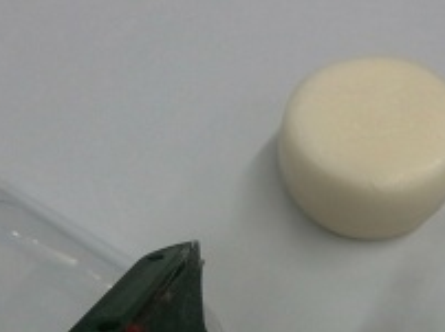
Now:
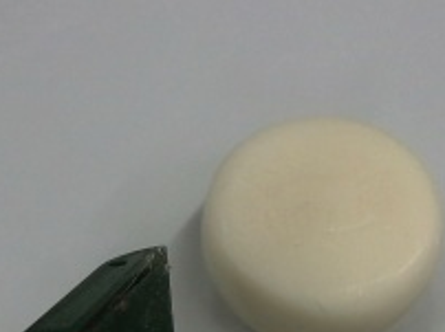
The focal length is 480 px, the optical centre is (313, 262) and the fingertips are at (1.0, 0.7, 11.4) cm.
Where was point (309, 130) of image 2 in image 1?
[364, 64]
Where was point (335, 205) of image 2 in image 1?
[384, 117]
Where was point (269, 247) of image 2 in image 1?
[333, 144]
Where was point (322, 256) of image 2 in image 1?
[374, 151]
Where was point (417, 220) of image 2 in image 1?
out of view
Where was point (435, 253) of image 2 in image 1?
out of view
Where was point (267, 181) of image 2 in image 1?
[331, 99]
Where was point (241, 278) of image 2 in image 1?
[311, 167]
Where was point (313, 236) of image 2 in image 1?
[366, 138]
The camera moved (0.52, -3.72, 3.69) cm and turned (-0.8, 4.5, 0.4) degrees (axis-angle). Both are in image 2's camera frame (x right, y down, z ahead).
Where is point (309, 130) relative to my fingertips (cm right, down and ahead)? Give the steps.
In image 1: (364, 64)
Lens distortion: small
With the camera's turn undone = (364, 64) rotated by (0.8, -4.5, -0.4) degrees = (325, 57)
Disparity in y = 57 - 130 = -73 px
Pixels from centre = 57 - 262 = -205 px
Depth = (focal length * move down - pixels from centre * move ahead) / disparity = (480 * (-3.72) - (-205) * 3.69) / (-73) = (-1785.6 - (-756.45)) / (-73) = -1029.15 / (-73) = 14.1 cm
Right of the camera = (x - centre x) * depth / focal length = (309 - 313) * 14.1 / 480 = -0.1 cm
Down from the camera = (y - centre y) * depth / focal length = (130 - 262) * 14.1 / 480 = -3.9 cm
Offset = (right, down, depth) - fingertips = (-0.1, -3.9, 14.1) - (1.0, 0.7, 11.4) = (-1.1, -4.6, 2.7) cm
Would closing now pinch that exact spot? no
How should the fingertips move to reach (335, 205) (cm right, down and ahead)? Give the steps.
In image 1: (384, 117)
Lens distortion: small
With the camera's turn undone = (384, 117) rotated by (0.8, -4.5, -0.4) degrees = (345, 111)
Disparity in y = 111 - 205 = -94 px
Pixels from centre = 111 - 262 = -151 px
Depth = (focal length * move down - pixels from centre * move ahead) / disparity = (480 * (-3.72) - (-151) * 3.69) / (-94) = (-1785.6 - (-557.19)) / (-94) = -1228.41 / (-94) = 13.1 cm
Right of the camera = (x - centre x) * depth / focal length = (335 - 313) * 13.1 / 480 = 0.6 cm
Down from the camera = (y - centre y) * depth / focal length = (205 - 262) * 13.1 / 480 = -1.6 cm
Offset = (right, down, depth) - fingertips = (0.6, -1.6, 13.1) - (1.0, 0.7, 11.4) = (-0.4, -2.3, 1.7) cm
Would closing now pinch that exact spot? no
